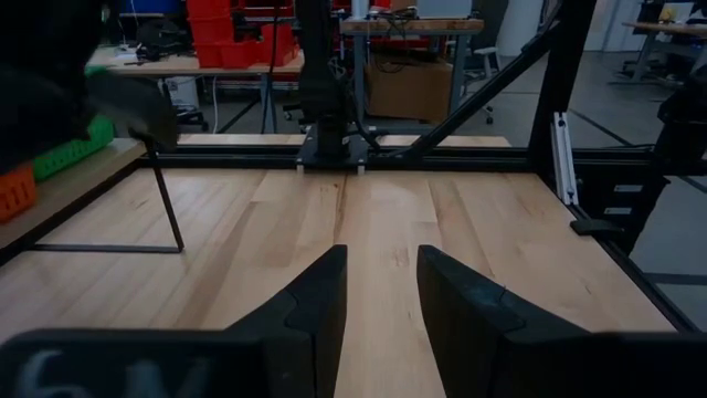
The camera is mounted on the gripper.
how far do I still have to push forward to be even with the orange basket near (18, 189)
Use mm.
133 mm in the pointing direction.
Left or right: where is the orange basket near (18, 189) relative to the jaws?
The answer is left.
